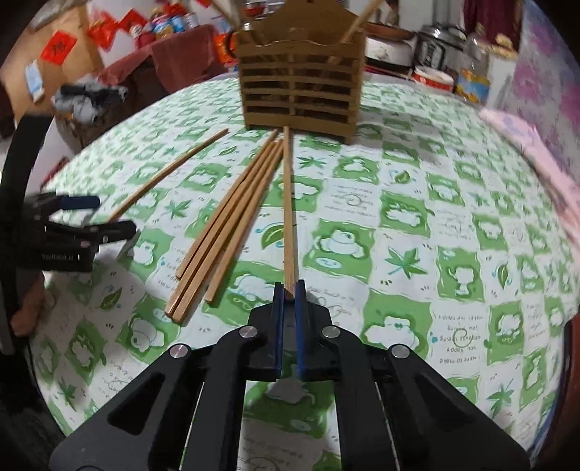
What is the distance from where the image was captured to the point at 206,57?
149.2 cm

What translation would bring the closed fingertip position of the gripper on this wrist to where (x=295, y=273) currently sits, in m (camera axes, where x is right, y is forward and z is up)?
(0.002, 0.007, 0.010)

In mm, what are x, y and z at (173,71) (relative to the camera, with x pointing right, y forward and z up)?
(-932, 1250, 1278)

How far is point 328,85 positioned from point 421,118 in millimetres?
210

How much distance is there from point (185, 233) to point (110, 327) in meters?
0.096

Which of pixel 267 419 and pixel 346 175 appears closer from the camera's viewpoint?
pixel 267 419

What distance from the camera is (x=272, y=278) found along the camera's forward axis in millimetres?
136

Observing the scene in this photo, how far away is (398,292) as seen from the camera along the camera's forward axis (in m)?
0.122

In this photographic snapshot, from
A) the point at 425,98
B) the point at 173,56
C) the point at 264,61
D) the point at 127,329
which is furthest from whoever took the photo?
the point at 173,56

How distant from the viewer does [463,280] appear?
121mm

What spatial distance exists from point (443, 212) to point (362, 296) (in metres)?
0.113

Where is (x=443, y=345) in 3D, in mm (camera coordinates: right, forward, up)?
(91, 97, -67)

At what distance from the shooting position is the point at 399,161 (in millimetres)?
209

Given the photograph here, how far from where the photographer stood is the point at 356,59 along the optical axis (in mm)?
166

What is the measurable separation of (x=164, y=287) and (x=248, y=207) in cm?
8.7

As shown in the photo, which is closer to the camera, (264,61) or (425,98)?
(264,61)

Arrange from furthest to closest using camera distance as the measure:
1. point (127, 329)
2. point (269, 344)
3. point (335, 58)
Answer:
point (335, 58)
point (127, 329)
point (269, 344)

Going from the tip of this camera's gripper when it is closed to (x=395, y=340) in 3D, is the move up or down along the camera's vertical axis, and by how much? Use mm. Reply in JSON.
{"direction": "down", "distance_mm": 24}

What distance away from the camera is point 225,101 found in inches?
14.56

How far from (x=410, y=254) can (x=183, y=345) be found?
14.4cm

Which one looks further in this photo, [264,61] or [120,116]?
[120,116]

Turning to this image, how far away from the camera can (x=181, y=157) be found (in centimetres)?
23.5

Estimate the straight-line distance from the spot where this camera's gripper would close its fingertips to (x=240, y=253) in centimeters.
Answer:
4.5

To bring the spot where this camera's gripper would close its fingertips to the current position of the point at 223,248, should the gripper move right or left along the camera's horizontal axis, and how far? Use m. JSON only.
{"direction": "left", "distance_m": 0.048}

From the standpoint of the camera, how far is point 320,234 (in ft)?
0.510

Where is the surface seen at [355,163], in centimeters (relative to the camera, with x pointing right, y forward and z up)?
(6.4, 20.9, 6.8)

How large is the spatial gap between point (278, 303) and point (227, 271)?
5.7cm
